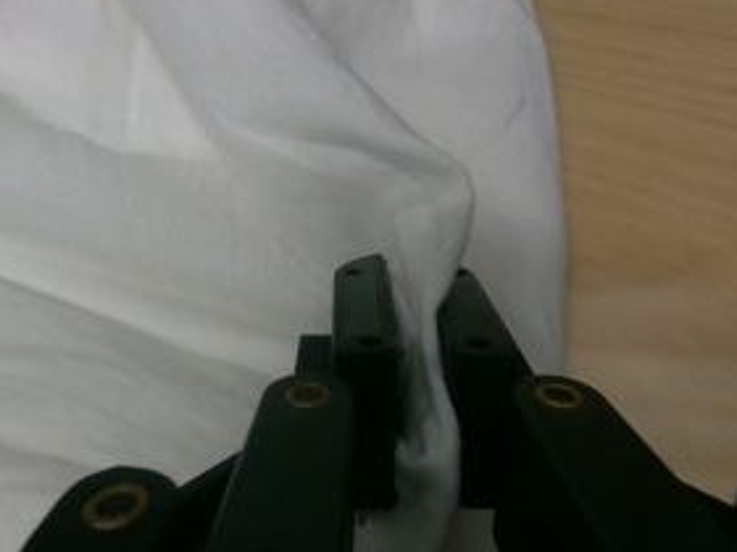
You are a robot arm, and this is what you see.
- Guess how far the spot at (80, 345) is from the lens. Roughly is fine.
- 4 inches
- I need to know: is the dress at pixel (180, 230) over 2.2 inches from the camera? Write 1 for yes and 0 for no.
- 1
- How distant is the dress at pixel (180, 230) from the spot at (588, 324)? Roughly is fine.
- 3 inches
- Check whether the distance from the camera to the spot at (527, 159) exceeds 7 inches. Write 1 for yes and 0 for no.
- 0
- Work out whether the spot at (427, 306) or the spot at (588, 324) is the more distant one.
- The spot at (588, 324)
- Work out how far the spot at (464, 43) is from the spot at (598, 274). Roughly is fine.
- 3 inches
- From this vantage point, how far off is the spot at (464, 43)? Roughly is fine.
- 6 inches
